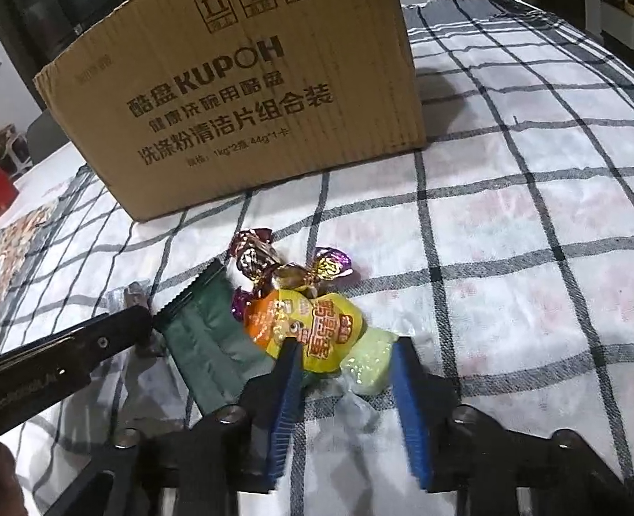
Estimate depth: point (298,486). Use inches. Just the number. 4.5
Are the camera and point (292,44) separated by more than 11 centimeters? yes
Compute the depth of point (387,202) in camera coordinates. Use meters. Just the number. 0.191
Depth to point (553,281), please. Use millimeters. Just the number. 127
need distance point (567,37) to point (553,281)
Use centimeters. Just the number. 32.8
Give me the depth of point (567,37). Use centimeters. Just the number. 25.9
